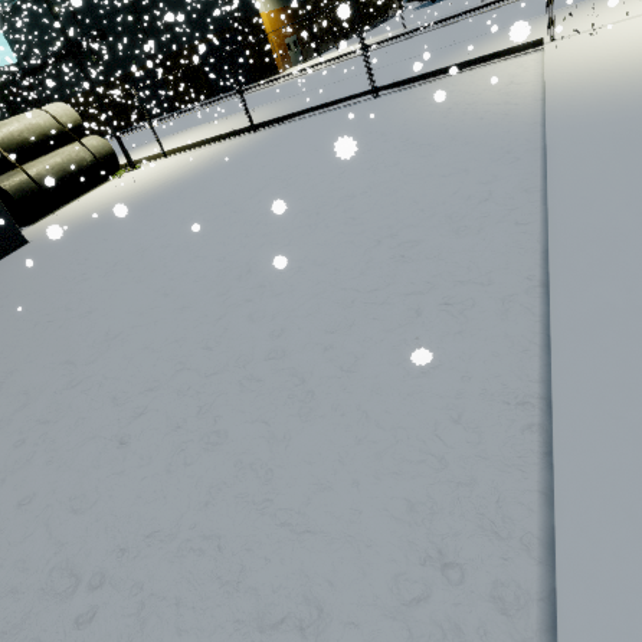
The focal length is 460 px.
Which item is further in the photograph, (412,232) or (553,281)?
(412,232)

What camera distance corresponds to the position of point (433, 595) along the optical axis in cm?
260

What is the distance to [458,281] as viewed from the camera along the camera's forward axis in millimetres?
4908

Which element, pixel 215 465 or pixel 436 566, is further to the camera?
pixel 215 465

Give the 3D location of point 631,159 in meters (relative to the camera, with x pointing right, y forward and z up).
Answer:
(3.66, 5.65, 1.94)

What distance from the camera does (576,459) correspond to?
9.24ft

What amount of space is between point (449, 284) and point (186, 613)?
3674mm

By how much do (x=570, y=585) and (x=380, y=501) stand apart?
1107 mm

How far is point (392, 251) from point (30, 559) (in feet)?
15.8

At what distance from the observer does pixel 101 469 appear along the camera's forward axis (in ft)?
13.6

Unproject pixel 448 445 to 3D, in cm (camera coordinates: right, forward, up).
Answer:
(86, 331, -84)

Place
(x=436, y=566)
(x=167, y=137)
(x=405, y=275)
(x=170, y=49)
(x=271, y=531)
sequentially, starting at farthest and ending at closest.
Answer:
1. (x=170, y=49)
2. (x=167, y=137)
3. (x=405, y=275)
4. (x=271, y=531)
5. (x=436, y=566)

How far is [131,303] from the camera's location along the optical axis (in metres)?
7.19

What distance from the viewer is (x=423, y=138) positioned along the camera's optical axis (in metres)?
9.58

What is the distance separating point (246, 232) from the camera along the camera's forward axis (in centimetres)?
824

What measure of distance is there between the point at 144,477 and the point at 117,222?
1026 cm

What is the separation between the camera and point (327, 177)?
9.46 metres

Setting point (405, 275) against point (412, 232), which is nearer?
point (405, 275)

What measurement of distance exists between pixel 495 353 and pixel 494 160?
4.65 meters

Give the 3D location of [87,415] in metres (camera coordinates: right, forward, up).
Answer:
(-2.58, 4.95, -1.02)

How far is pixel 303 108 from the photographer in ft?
58.1

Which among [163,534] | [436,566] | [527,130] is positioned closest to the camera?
[436,566]

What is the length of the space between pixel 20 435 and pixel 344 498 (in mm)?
3961
